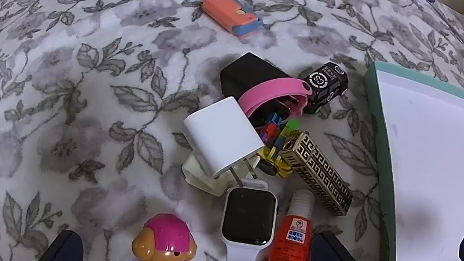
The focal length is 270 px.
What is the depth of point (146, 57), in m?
0.277
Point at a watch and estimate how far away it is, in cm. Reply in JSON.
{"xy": [248, 221], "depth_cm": 16.3}
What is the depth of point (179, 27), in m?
0.293
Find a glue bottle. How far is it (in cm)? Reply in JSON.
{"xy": [290, 247], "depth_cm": 17.8}
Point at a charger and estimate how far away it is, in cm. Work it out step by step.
Pixel: (225, 135)
Endpoints: (207, 106), (235, 165)
Size in pixels = √((235 − 207)² + (165 − 106)²) = 65 px
Actual size ≈ 4.4 cm
Distance from the camera = focal length × actual size ÷ size in pixels = 270 × 4.4 ÷ 65 = 18.3 cm
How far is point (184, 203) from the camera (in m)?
0.215
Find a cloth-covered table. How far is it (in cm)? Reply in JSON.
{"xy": [29, 126], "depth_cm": 25.2}
